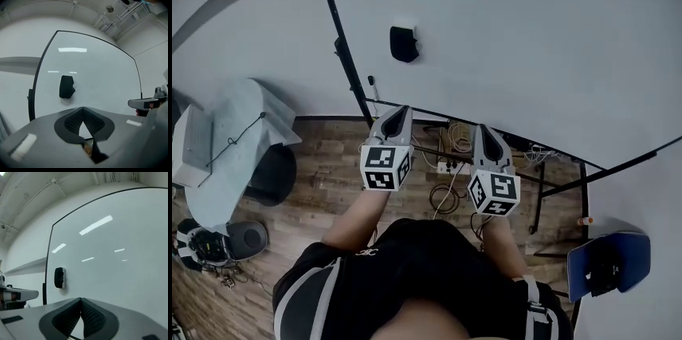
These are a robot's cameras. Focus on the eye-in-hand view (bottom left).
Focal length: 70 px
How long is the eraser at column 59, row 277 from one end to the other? 11 cm
